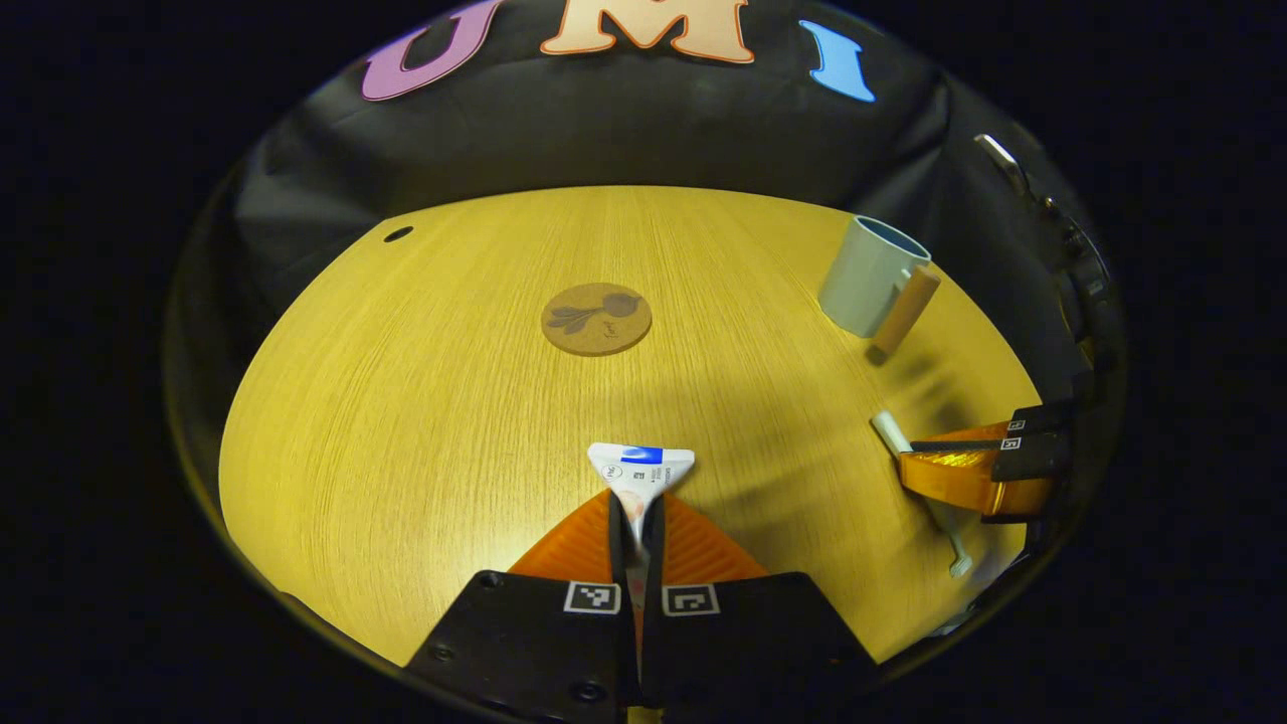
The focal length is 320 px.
What displacement of the toothpaste at (638, 478), in camera-frame left/right, up/down and forward/back, would make it coincide with the coaster at (595, 318)?

left: 3.4 centimetres, up: 10.0 centimetres and forward: 10.6 centimetres

Considering the gripper fingers open to 10 centimetres, is the coaster at (595, 318) too wide to fit between them? Reply YES or NO.

NO

